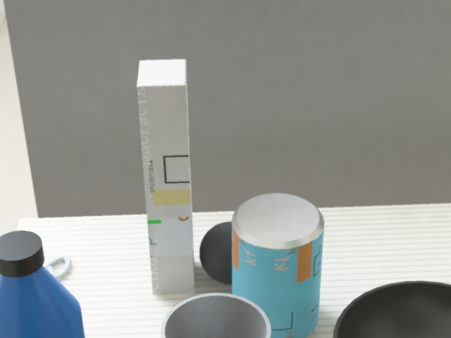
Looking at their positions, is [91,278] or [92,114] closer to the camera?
[91,278]

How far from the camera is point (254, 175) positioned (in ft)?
3.341

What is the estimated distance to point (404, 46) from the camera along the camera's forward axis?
937mm

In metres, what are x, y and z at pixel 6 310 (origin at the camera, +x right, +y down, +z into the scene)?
(-0.133, 0.087, 0.528)

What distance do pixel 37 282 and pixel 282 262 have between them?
0.693ft

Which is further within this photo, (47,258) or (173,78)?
(47,258)

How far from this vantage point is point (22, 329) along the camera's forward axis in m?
0.528

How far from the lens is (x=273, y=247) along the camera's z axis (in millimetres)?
663

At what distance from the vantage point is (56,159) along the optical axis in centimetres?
99.4

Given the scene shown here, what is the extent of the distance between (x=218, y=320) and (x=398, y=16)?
0.422m

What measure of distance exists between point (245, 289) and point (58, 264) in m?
0.211

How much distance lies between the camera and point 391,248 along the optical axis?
83.2 cm

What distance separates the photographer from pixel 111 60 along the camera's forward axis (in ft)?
3.051

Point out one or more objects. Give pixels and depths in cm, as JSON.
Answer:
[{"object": "box", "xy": [167, 174], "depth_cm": 71.0}]

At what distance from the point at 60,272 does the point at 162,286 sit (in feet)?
0.325

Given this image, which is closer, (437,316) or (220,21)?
(437,316)

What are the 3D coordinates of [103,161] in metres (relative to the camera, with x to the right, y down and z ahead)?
(-0.141, -0.009, 0.998)

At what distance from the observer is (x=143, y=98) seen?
67.1 centimetres
